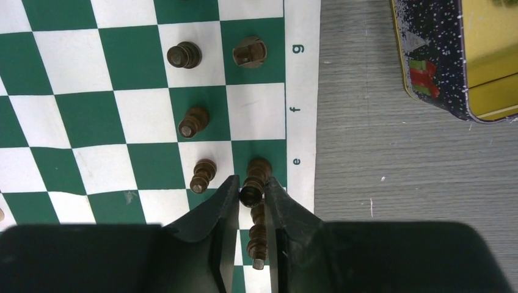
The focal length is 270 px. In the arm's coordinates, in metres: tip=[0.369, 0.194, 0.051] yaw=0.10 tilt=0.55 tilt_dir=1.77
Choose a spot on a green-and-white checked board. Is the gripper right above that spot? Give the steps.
Green-and-white checked board: at (98, 158)
Going straight down, the gripper lands at: (253, 164)
Error right in the picture ≈ -0.113 m
Error up in the picture ≈ -0.002 m
Picture right, in the arm's axes = (cos(yaw), sin(yaw)) = (cos(0.10), sin(0.10)) = (0.995, 0.100)
Picture up, in the arm's axes = (-sin(yaw), cos(yaw)) = (-0.100, 0.995)
Move = error right × picture right + error up × picture up = -0.113 × (0.995, 0.100) + (-0.002) × (-0.100, 0.995) = (-0.112, -0.013) m
New position = tip + move = (0.369, 0.194) + (-0.112, -0.013) = (0.257, 0.181) m
Length of the move = √((-0.112)² + (-0.013)²) = 0.113 m
Lined up (within 0.02 m)? 0.113 ≥ 0.02, so no
